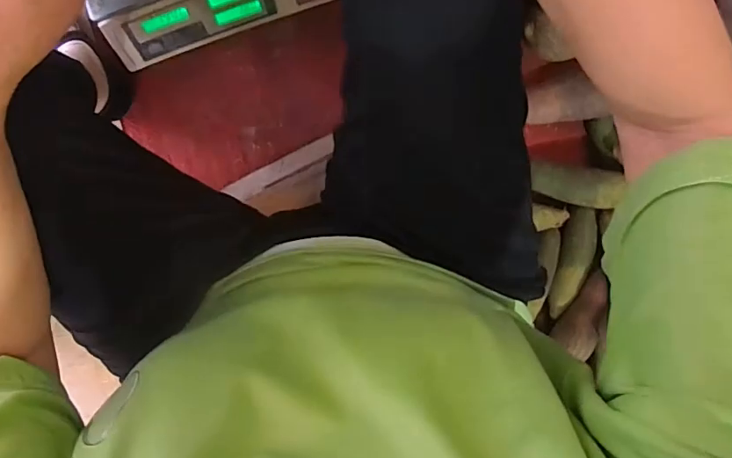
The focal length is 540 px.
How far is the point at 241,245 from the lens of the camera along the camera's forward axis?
456 mm

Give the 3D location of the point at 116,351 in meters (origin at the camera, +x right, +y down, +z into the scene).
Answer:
(-0.191, 0.103, 0.387)

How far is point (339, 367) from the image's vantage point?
257 mm

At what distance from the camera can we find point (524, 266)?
0.429 metres

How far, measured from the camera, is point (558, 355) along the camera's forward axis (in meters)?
0.289

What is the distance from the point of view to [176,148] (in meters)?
0.677

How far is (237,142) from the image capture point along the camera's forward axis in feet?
2.290

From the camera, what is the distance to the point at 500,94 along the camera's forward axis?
0.354 meters

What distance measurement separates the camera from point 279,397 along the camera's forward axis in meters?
0.245

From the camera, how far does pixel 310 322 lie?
28.9cm
